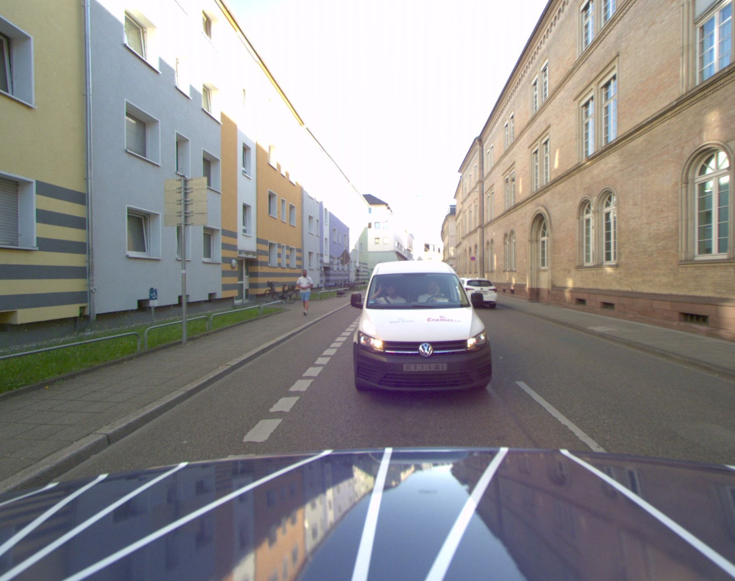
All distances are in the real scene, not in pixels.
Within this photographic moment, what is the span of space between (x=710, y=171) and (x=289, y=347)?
10910 mm

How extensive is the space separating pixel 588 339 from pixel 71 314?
12570 millimetres

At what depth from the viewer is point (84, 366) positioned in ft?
19.4

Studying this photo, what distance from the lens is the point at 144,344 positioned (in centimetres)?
776

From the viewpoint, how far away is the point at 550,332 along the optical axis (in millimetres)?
9980

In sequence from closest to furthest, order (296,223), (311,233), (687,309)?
(687,309) < (296,223) < (311,233)

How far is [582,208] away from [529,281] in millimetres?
6436

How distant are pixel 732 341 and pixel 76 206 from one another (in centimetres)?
1450

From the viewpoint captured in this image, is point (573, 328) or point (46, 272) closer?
point (46, 272)

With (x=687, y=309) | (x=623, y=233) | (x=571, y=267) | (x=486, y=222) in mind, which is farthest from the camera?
(x=486, y=222)

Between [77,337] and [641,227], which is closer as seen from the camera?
[77,337]

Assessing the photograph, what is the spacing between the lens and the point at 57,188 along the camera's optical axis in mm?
7563

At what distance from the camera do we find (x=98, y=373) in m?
5.76

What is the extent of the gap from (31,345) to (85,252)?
212 cm

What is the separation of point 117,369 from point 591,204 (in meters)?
15.3

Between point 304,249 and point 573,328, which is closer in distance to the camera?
point 573,328

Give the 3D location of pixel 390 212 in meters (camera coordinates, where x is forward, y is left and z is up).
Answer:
(70.23, -5.13, 16.29)

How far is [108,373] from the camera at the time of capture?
226 inches

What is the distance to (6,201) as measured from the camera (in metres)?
6.86

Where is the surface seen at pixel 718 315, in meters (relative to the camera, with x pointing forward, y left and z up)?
(7.13, -7.86, -0.55)

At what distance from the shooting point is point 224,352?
293 inches

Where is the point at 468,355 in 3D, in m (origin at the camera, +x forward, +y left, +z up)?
(4.02, -1.22, -0.77)

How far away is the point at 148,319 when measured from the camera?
10.4m
